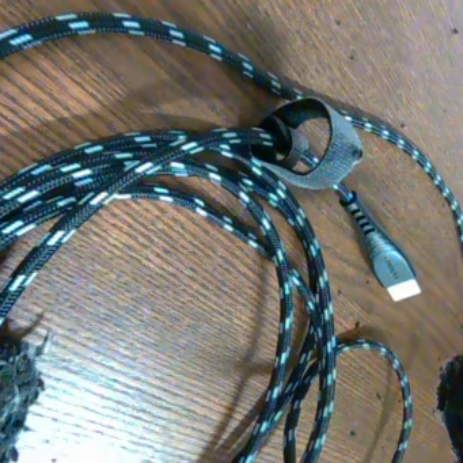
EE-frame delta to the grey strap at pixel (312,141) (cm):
2.2 to the right; 3.3 up; 6.4 forward
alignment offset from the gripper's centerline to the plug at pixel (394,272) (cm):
5.9 to the right; 2.2 down
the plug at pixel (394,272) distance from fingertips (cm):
9.8
